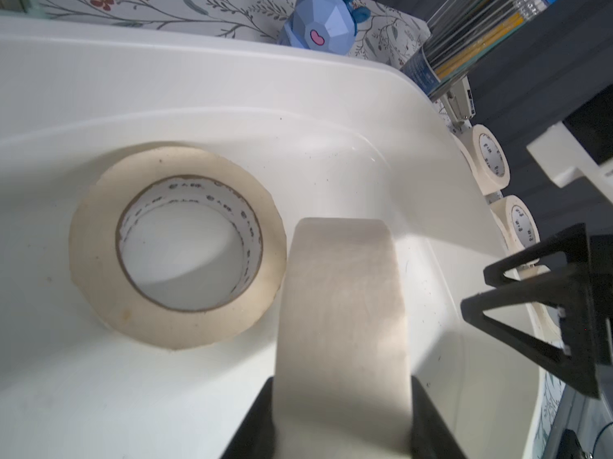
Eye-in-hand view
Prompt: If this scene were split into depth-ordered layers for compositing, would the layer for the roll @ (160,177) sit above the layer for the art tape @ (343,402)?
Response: no

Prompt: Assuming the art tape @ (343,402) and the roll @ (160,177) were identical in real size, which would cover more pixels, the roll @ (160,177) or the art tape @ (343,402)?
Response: the art tape

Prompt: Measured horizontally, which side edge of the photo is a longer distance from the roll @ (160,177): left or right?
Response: right

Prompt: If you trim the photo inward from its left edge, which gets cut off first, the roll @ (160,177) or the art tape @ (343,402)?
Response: the roll

